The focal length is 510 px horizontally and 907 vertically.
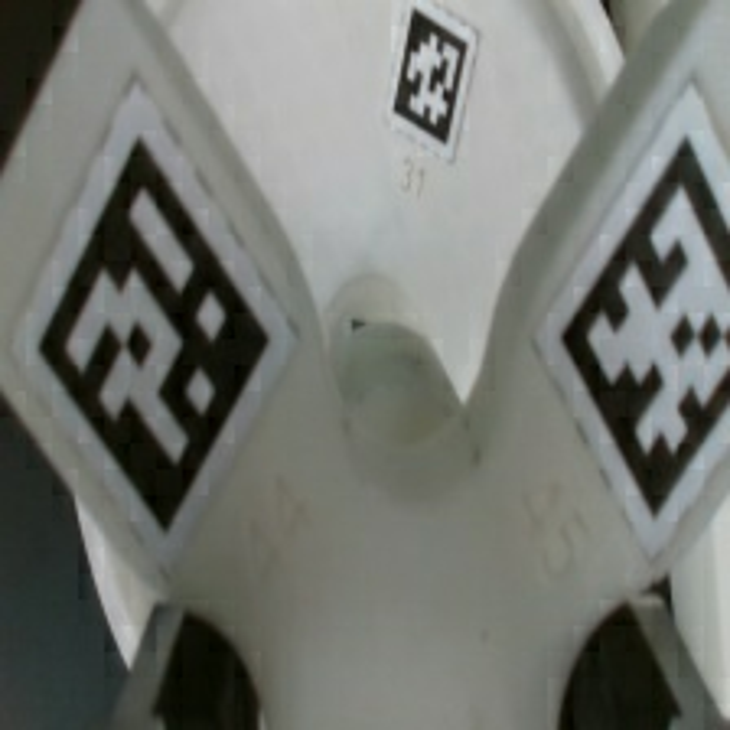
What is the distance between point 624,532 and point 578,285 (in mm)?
20

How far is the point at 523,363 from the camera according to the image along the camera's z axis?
0.205 ft

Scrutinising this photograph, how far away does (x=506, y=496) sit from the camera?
6.6 centimetres

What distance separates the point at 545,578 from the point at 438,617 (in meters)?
0.014

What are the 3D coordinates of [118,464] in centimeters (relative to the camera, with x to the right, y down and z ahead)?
(-3.1, 0.7, 6.4)

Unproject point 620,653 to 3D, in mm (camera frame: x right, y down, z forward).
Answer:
(33, 22, 67)

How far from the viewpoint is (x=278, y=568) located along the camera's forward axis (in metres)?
0.068

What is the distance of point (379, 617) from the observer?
0.229ft

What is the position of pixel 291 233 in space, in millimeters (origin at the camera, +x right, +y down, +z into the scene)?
(-27, -25, 179)

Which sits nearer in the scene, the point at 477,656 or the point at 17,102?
the point at 477,656

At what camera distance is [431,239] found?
0.182 m

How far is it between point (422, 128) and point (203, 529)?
13.1 cm

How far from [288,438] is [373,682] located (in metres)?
0.023

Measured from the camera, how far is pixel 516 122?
17.8cm

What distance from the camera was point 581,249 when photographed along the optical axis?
0.060 m

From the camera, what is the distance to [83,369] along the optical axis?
0.061 m

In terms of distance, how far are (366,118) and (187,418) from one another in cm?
12.5

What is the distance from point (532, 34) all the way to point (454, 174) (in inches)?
1.43

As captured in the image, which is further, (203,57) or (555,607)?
(203,57)

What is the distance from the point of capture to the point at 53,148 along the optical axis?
2.22 inches

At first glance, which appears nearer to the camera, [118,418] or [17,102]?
[118,418]
